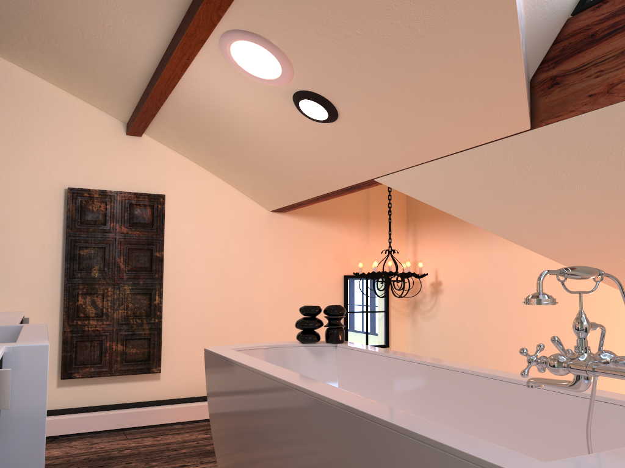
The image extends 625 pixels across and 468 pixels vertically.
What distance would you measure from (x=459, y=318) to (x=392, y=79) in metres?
2.58

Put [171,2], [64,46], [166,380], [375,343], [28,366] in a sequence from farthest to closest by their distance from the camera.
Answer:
[375,343] > [166,380] > [64,46] > [171,2] > [28,366]

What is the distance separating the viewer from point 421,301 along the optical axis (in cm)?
471

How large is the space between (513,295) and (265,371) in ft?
7.96

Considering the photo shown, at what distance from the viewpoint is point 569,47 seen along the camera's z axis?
1913 mm

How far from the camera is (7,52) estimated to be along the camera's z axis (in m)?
3.47

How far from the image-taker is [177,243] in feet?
13.1

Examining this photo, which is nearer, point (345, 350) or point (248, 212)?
point (345, 350)

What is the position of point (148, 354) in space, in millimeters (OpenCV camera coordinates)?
(-1157, 698, 3819)

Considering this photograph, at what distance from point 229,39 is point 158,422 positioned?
2539mm

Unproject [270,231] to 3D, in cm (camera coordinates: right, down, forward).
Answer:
(-33, -20, 433)

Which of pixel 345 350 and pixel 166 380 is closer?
pixel 345 350

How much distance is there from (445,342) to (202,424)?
2022 mm

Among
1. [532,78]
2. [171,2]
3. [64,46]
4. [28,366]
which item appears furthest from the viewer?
[64,46]

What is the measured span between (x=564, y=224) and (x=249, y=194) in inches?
99.7

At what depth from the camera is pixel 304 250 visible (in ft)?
14.6

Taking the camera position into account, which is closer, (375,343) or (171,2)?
(171,2)

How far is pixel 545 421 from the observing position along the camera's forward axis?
1712 mm

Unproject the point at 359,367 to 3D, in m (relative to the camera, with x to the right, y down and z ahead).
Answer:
(0.23, 0.56, 2.68)

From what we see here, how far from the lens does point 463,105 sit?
2.10 metres

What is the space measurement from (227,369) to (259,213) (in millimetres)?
2133

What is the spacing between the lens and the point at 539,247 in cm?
237

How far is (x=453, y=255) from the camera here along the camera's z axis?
4.36 metres
